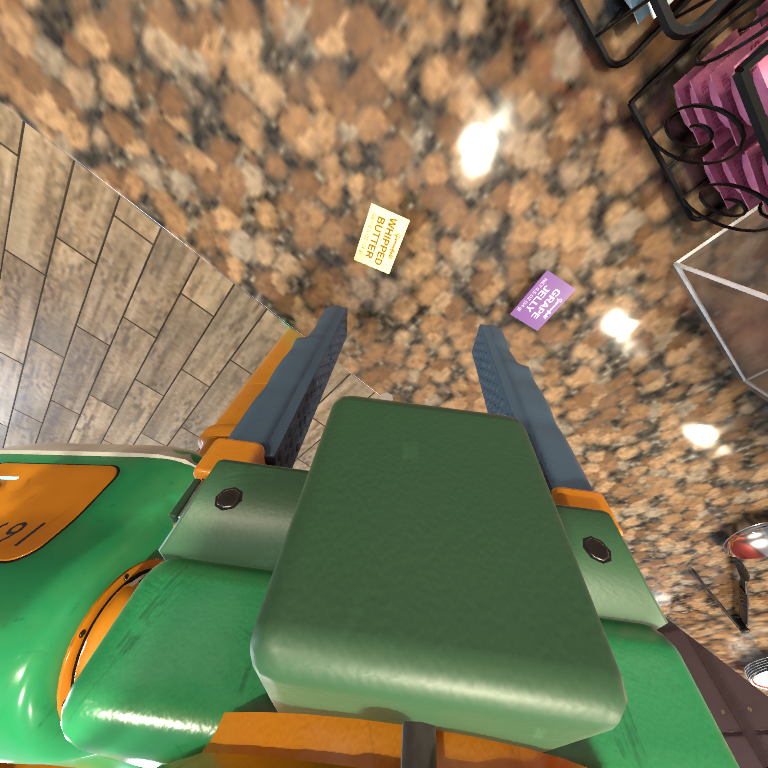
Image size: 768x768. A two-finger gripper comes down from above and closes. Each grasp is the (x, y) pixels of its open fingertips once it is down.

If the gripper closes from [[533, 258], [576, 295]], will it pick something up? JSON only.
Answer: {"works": true}

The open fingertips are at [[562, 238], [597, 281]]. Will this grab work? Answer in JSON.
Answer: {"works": false, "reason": "misses"}

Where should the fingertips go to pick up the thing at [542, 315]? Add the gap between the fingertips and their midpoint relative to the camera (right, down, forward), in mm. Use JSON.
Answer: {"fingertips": [[515, 283], [559, 311]], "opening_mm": 59, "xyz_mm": [156, -87, 320]}

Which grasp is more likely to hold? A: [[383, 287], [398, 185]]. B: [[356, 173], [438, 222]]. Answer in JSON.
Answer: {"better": "A", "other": "slips"}

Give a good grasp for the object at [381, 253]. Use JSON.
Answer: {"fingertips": [[352, 225], [409, 250]]}

